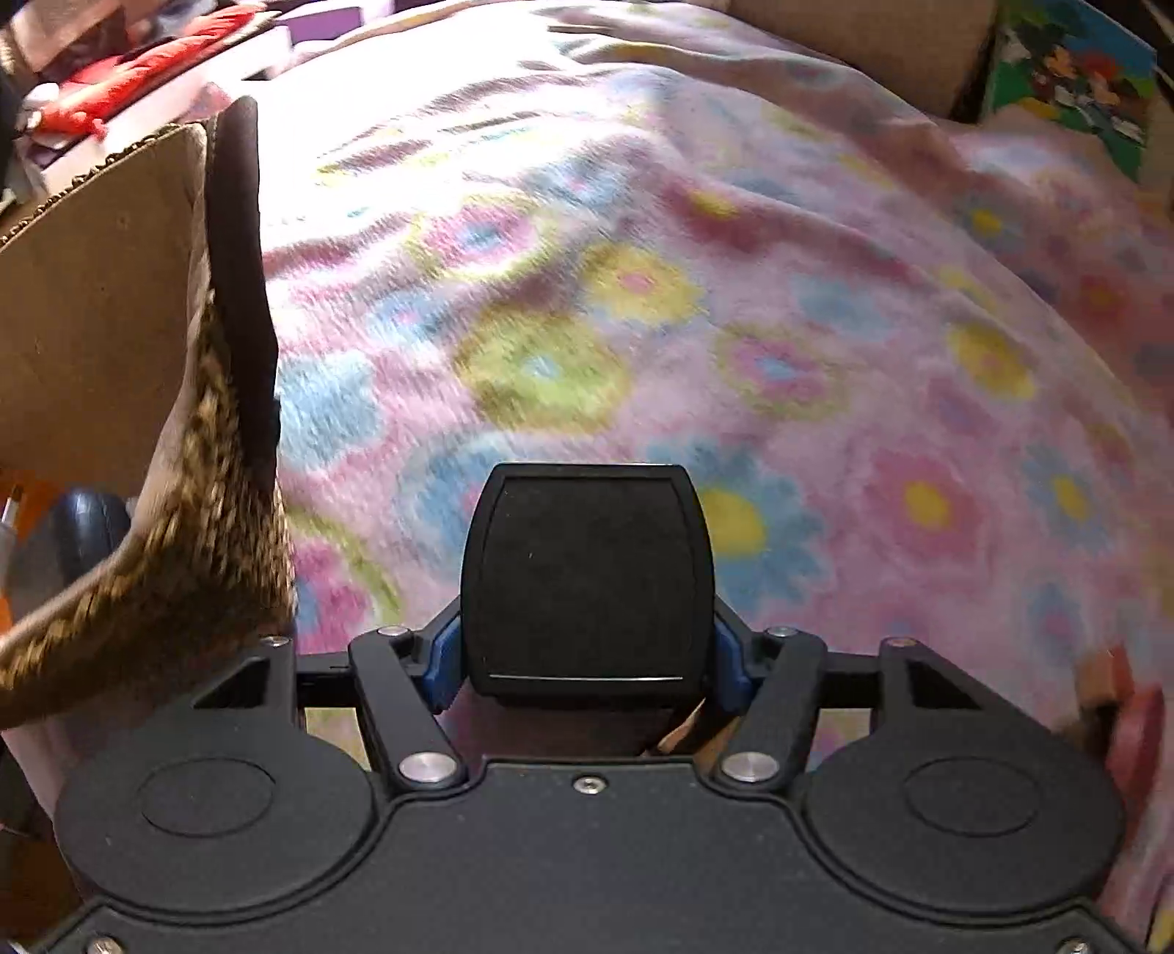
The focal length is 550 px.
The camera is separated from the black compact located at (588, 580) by 4.7 in.
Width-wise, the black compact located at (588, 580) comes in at 2.2 in.
